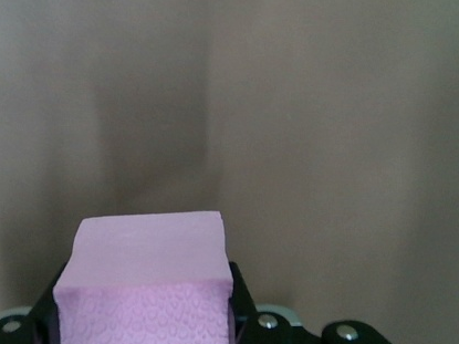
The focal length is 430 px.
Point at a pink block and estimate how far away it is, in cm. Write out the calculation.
Pixel: (143, 292)
Edges: (55, 299), (228, 299)
Size in the image = 228 - 55 = 173 px
Physical size: about 5.1 cm
Depth = focal length * physical size / size in the image = 430 * 5.1 / 173 = 12.7 cm
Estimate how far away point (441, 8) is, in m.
0.304
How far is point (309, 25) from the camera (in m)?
0.270
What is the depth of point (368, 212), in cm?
32.5
